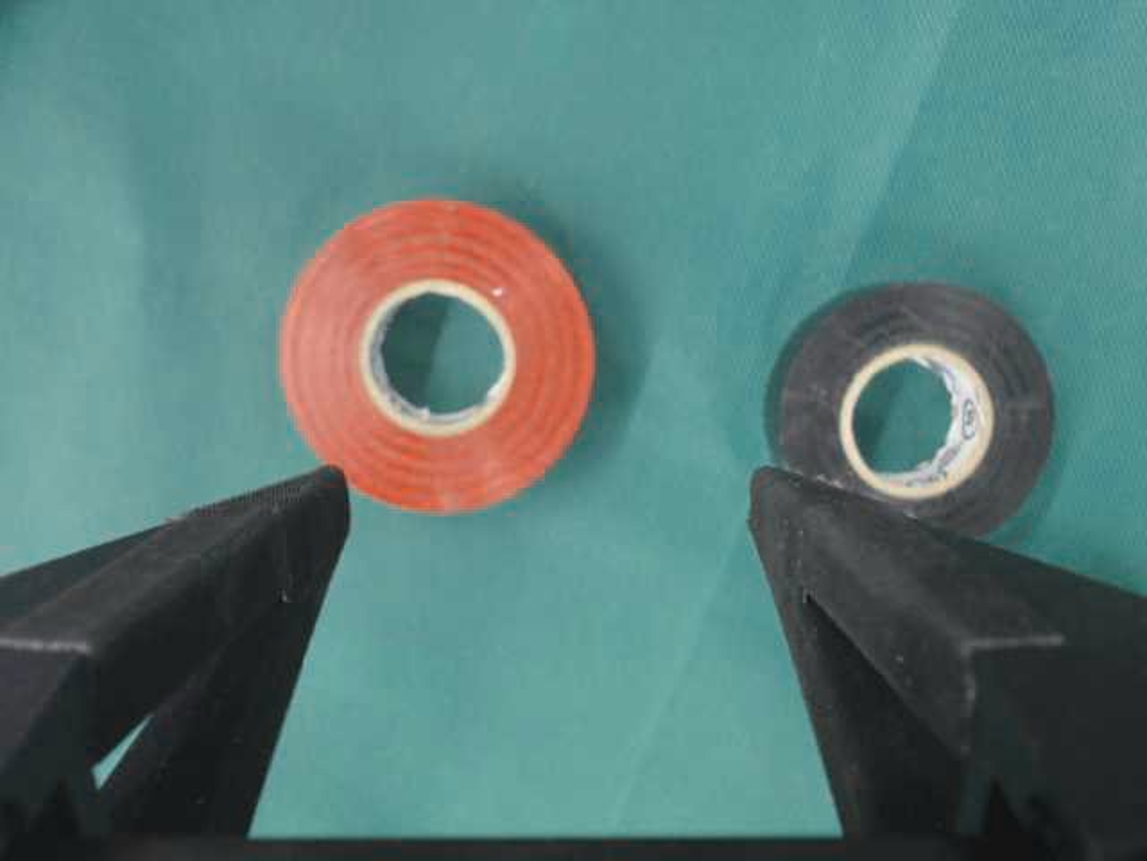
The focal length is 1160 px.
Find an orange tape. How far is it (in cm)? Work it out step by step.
Position in the image: (552, 384)
Edges: (280, 356), (595, 356)
Apparent size = 595 - 280 = 315 px
Physical size: about 7.2 cm
Depth = focal length * physical size / apparent size = 1160 * 7.2 / 315 = 26.5 cm
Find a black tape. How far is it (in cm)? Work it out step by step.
Position in the image: (816, 404)
Edges: (788, 342), (1050, 448)
Apparent size = sqrt((1050 - 788)^2 + (448 - 342)^2) = 283 px
Physical size: about 6.7 cm
Depth = focal length * physical size / apparent size = 1160 * 6.7 / 283 = 27.5 cm
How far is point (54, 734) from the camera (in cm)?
8.2
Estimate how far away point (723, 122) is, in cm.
27.6
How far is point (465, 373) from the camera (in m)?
0.285
